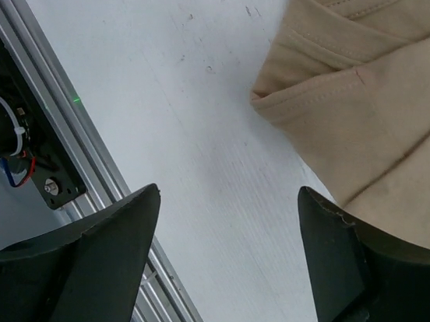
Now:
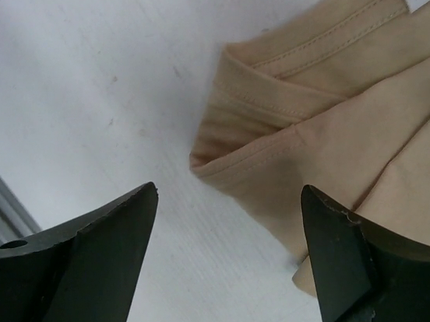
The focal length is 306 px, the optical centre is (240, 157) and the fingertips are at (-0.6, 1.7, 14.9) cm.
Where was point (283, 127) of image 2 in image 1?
[344, 68]
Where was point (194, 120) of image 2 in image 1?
[259, 58]
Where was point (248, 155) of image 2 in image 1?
[303, 91]
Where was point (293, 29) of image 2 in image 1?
out of view
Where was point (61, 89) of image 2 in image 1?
[143, 25]
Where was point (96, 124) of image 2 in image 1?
[168, 60]
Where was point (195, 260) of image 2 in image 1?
[240, 197]
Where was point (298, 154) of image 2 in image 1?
[355, 94]
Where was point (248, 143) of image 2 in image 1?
[305, 80]
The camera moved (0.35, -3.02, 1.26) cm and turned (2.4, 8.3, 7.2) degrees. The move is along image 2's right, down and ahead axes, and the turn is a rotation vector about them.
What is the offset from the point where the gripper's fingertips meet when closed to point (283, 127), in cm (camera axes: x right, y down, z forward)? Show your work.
Same point in image 1: (344, 68)
Lens distortion: small
Without the rotation = (344, 68) rotated by (-2.4, -8.3, -7.2) degrees = (285, 76)
Shift in y = 76 - 127 = -51 px
Pixels from centre = 76 - 157 = -81 px
Depth = (focal length * move down - pixels from centre * move ahead) / shift = (306 * (-3.02) - (-81) * 1.26) / (-51) = (-924.12 - (-102.06)) / (-51) = -822.06 / (-51) = 16.1 cm
Right of the camera = (x - centre x) * depth / focal length = (283 - 240) * 16.1 / 306 = 2.3 cm
Down from the camera = (y - centre y) * depth / focal length = (127 - 157) * 16.1 / 306 = -1.6 cm
From the fingertips = (right, down, depth) - fingertips = (2.3, -1.6, 16.1) - (-0.6, 1.7, 14.9) = (2.9, -3.3, 1.2) cm
Between the fingers? no
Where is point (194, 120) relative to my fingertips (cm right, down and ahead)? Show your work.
Same point in image 1: (259, 58)
Lens distortion: small
Without the rotation = (259, 58) rotated by (-2.4, -8.3, -7.2) degrees = (203, 73)
Shift in y = 73 - 120 = -47 px
Pixels from centre = 73 - 157 = -84 px
Depth = (focal length * move down - pixels from centre * move ahead) / shift = (306 * (-3.02) - (-84) * 1.26) / (-47) = (-924.12 - (-105.84)) / (-47) = -818.28 / (-47) = 17.4 cm
Right of the camera = (x - centre x) * depth / focal length = (194 - 240) * 17.4 / 306 = -2.6 cm
Down from the camera = (y - centre y) * depth / focal length = (120 - 157) * 17.4 / 306 = -2.1 cm
From the fingertips = (right, down, depth) - fingertips = (-2.6, -2.1, 17.4) - (-0.6, 1.7, 14.9) = (-2.0, -3.8, 2.5) cm
Between the fingers? no
